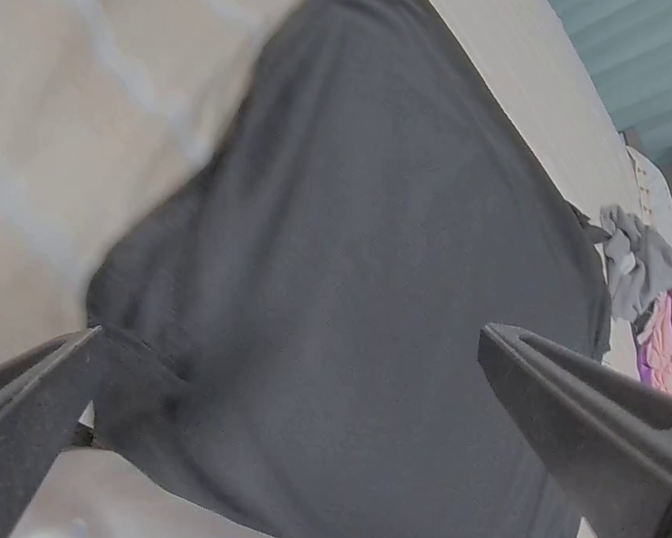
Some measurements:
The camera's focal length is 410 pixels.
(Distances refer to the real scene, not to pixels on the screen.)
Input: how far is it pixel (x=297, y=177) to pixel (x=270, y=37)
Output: ~0.088 meters
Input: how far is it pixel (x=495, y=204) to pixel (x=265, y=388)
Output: ~0.282 meters
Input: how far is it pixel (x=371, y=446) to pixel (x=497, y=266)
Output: ~0.203 meters
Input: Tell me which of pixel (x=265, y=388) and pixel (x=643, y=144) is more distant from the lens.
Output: Pixel (x=643, y=144)
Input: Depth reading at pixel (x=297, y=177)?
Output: ~0.214 meters
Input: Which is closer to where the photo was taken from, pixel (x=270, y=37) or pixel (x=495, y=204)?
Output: Pixel (x=270, y=37)
